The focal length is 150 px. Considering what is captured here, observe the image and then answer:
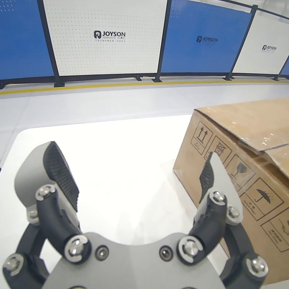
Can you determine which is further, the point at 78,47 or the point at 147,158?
the point at 78,47

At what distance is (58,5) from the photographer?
1497mm

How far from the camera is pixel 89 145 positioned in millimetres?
394

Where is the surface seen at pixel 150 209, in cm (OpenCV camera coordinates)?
(1.2, 12.4, 28.9)

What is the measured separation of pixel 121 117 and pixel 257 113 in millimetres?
1428

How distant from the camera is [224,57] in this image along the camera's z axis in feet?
8.44

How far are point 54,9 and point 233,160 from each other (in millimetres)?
2257

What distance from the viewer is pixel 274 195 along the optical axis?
0.513ft

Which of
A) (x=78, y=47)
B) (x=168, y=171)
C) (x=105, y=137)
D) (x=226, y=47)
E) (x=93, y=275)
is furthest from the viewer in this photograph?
(x=226, y=47)

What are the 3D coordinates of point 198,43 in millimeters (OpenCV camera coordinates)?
(813, -1516, 2295)

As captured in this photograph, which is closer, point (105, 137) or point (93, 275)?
point (93, 275)

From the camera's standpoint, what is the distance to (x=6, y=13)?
1366mm

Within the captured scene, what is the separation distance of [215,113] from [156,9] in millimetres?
2275

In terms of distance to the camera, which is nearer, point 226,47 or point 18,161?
point 18,161

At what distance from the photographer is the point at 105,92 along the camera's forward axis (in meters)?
1.98

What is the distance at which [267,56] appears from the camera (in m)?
2.81

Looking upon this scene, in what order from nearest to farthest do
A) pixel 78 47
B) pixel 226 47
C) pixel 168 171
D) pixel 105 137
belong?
pixel 168 171, pixel 105 137, pixel 78 47, pixel 226 47

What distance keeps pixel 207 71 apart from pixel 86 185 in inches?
117.19

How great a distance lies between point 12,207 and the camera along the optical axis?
10.04 inches

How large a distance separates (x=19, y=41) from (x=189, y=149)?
2310 mm

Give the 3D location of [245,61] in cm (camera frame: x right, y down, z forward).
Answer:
(179.7, -149.3, 274.2)

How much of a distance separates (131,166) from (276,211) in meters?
0.27

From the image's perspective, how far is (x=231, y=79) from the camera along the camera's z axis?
9.570 feet
